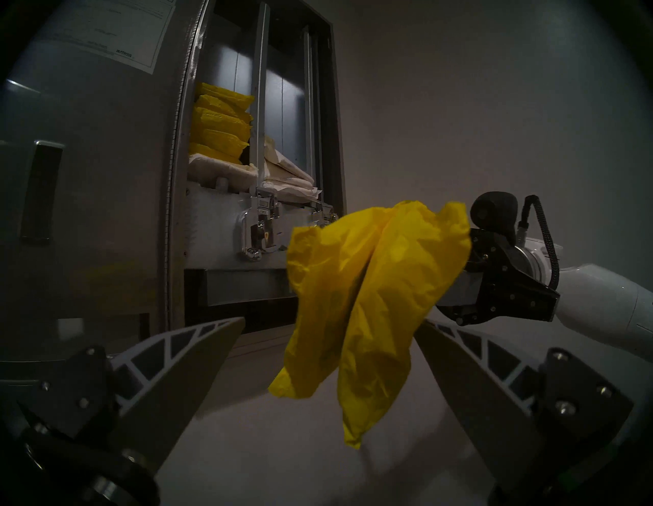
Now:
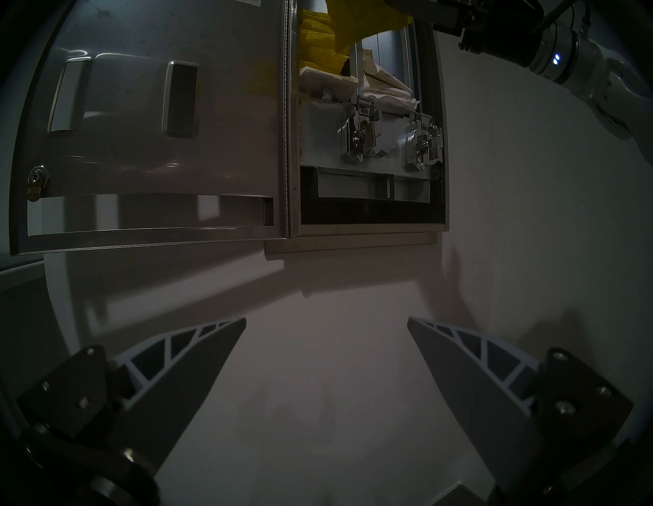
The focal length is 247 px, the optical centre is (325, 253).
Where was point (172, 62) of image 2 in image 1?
[36, 143]
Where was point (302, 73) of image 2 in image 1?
[192, 160]
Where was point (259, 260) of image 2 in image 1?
hidden
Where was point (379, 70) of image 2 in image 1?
[280, 159]
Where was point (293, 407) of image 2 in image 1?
out of view
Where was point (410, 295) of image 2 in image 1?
[319, 388]
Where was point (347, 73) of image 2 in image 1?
[246, 160]
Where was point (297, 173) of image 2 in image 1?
[180, 279]
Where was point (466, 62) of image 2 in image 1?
[366, 146]
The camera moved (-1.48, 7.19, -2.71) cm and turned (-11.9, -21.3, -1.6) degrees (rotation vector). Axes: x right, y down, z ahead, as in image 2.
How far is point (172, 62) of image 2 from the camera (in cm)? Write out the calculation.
Match in image 1: (36, 143)
Lens distortion: too large to triangulate
Depth ≈ 22.5 cm
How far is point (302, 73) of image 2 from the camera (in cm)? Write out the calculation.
Match in image 1: (192, 160)
Lens distortion: too large to triangulate
Depth ≈ 29.5 cm
